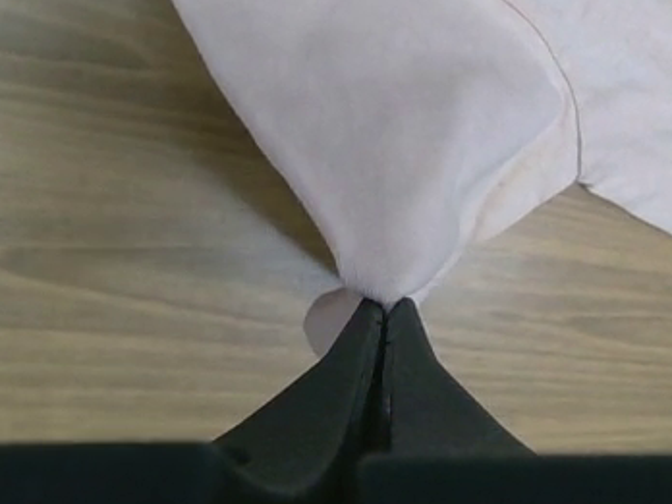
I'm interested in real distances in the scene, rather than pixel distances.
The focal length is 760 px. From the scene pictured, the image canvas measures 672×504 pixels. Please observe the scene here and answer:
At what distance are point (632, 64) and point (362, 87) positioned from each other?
0.127 meters

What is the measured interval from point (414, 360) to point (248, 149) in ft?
0.568

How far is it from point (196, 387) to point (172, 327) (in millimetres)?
27

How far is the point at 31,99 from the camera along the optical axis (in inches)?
9.50

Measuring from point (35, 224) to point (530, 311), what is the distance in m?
0.202

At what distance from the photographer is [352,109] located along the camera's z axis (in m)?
0.252

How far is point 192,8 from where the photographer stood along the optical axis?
23.8 centimetres

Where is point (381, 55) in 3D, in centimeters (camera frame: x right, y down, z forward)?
(1.6, -6.7, 25.5)

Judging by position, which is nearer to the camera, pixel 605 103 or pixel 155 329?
pixel 155 329

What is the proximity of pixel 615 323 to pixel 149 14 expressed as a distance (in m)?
0.246

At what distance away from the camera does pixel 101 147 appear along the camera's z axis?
0.828 ft

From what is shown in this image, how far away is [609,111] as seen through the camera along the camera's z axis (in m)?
0.306

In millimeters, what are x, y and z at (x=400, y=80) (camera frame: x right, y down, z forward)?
(22, -59, 256)

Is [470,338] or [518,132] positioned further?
[470,338]

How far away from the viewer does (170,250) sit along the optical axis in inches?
10.67

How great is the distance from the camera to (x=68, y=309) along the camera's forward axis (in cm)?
26.7

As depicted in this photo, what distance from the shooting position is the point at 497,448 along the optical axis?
3.08 inches

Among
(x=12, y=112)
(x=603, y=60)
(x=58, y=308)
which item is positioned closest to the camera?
(x=12, y=112)

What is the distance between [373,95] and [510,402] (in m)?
0.168

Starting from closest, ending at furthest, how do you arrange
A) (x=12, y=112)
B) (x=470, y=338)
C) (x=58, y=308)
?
(x=12, y=112)
(x=58, y=308)
(x=470, y=338)

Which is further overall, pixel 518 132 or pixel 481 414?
pixel 518 132

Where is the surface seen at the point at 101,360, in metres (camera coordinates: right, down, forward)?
(-0.082, 0.038, 0.277)

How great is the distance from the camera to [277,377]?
30.2 centimetres
